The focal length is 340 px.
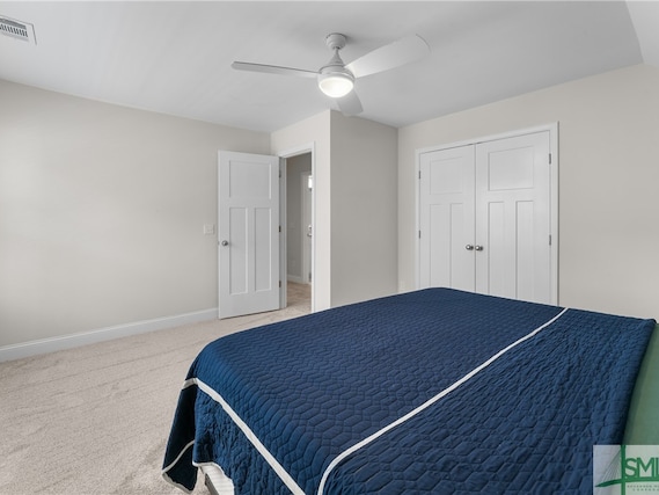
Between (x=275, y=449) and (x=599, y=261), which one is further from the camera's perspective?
(x=599, y=261)

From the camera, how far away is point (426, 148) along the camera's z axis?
4010 mm

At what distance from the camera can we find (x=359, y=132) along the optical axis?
3947mm

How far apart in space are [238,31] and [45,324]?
3073 millimetres

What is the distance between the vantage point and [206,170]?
411 cm

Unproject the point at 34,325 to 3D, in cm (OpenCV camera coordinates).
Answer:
(-265, 70, 317)

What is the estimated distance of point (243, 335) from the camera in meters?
1.45

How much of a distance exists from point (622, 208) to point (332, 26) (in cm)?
258

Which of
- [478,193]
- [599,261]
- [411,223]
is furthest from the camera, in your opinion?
[411,223]

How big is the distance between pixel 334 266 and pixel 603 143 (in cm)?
264

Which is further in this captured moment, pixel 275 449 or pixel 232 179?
pixel 232 179

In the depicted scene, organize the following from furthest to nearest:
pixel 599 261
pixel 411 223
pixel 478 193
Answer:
pixel 411 223
pixel 478 193
pixel 599 261

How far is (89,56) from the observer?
2.54m

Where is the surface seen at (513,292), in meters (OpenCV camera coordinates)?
(1.82, 0.45, 3.30)

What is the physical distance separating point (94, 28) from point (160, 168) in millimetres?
1730

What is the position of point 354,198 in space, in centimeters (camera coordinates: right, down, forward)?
(30, -56, 392)

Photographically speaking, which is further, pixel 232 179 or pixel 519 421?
pixel 232 179

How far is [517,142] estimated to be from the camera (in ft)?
10.6

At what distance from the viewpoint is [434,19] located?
6.57ft

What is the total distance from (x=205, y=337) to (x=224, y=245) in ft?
3.71

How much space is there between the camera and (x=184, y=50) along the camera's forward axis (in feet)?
7.92

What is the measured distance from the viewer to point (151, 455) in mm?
1797

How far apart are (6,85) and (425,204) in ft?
13.5
